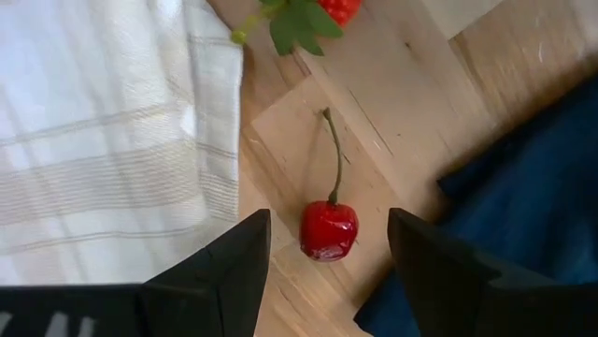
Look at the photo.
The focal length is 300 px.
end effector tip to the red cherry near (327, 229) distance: 4 millimetres
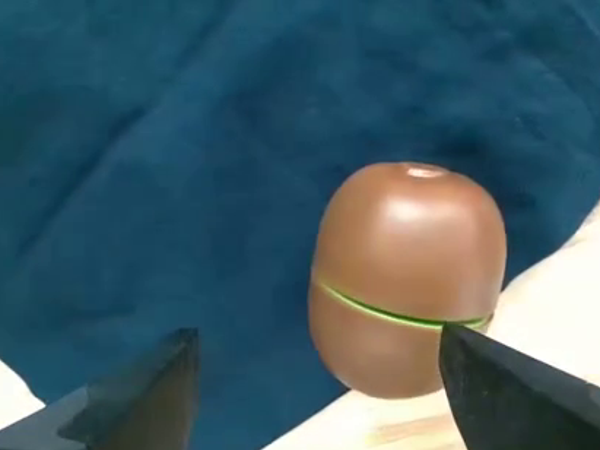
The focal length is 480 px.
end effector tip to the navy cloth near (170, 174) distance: 77 millimetres
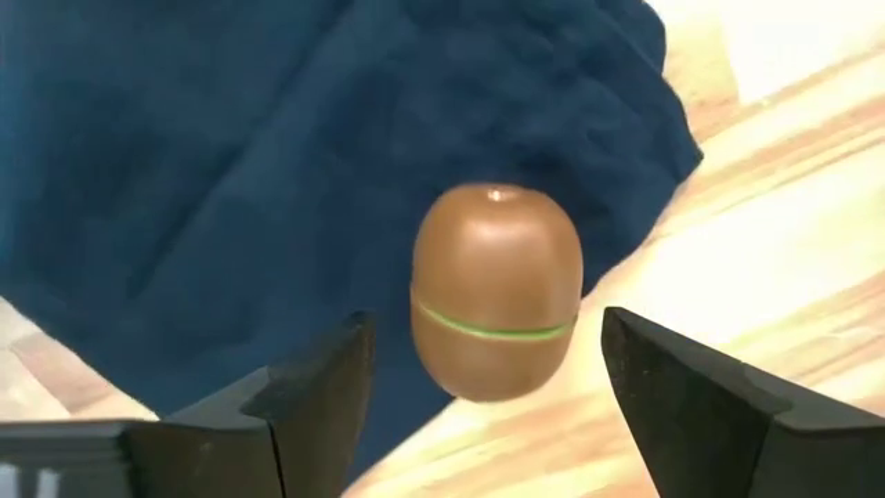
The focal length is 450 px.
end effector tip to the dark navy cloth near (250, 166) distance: 94 millimetres
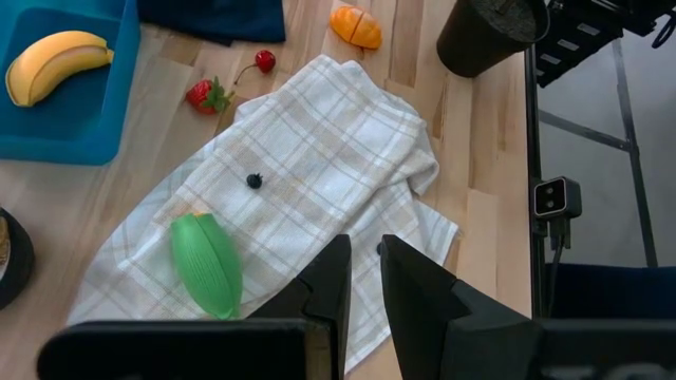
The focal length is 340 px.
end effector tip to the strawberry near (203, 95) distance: 302 millimetres
